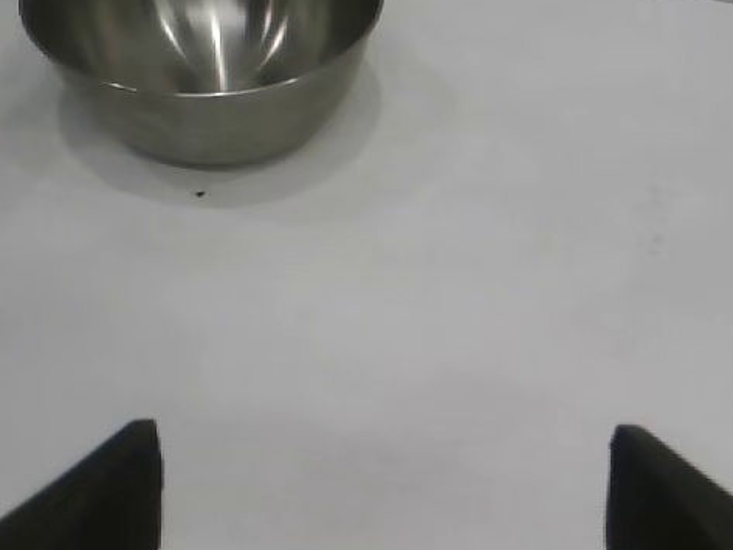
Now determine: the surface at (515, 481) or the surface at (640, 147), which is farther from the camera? the surface at (640, 147)
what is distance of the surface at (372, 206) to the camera 477 millimeters
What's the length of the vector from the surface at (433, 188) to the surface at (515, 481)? 198 millimeters
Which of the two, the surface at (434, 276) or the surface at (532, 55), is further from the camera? the surface at (532, 55)
